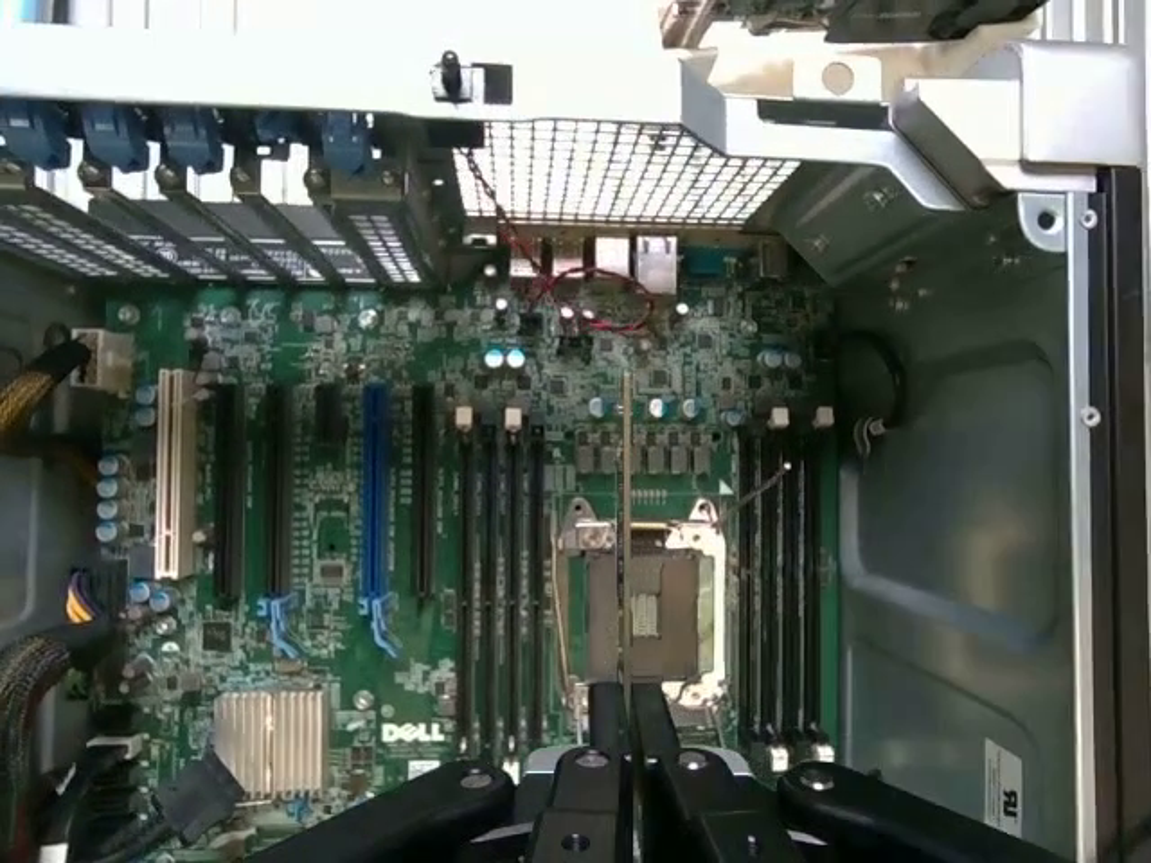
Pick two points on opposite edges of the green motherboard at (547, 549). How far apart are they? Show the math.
Physical span ≈ 31.0 cm
Edges: (127, 578), (834, 530)
Span in the image = √((834 - 127)² + (578 - 530)²) = 709 px
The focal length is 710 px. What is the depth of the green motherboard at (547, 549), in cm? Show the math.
Distance = focal length · physical span / span in the image = 710 · 31.0 / 709 = 31.0 cm
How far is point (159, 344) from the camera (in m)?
0.302
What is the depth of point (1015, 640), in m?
0.205
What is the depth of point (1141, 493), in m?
0.175
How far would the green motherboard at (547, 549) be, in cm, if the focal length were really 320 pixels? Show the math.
Distance = focal length · physical span / span in the image = 320 · 31.0 / 709 = 14.0 cm
